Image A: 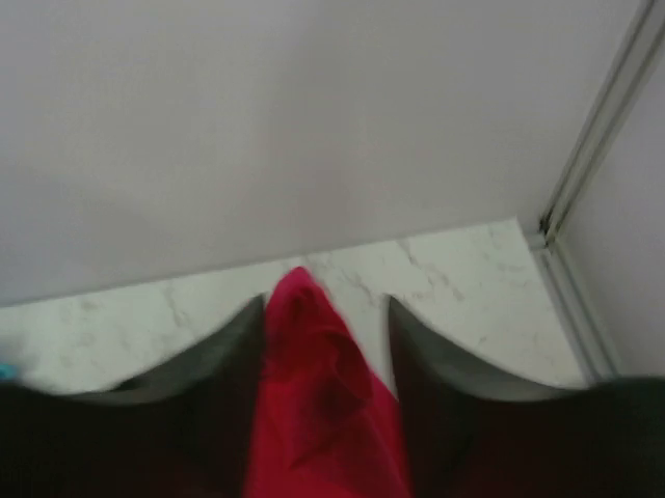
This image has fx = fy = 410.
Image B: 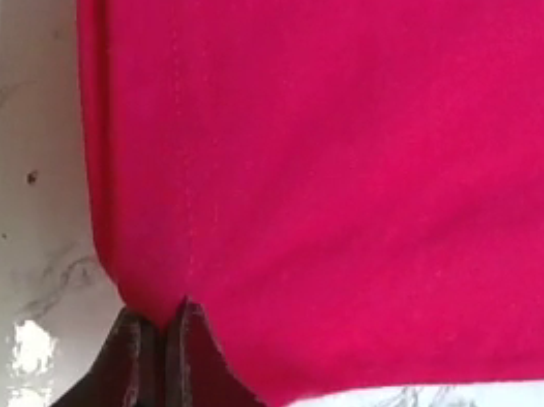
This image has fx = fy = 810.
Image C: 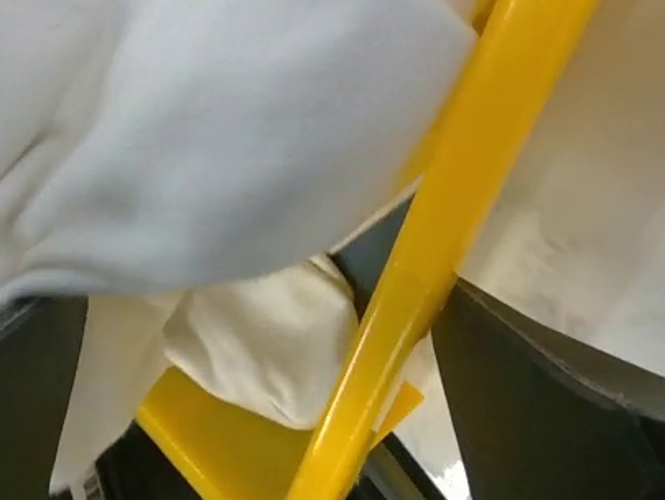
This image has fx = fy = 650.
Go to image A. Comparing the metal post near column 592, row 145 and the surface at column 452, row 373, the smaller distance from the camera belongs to the surface at column 452, row 373.
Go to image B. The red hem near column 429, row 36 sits 19cm from the camera.
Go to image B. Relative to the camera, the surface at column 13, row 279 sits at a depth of 15cm.
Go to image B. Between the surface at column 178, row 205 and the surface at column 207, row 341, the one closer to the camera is the surface at column 207, row 341.
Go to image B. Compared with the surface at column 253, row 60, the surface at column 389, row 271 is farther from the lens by 3cm.
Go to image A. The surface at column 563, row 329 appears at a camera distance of 58cm.
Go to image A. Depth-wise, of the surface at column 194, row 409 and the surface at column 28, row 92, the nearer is the surface at column 194, row 409.
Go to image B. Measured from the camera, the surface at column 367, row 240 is 19cm away.
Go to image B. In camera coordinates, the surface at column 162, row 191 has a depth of 16cm.
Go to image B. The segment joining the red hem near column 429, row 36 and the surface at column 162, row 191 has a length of 7cm.
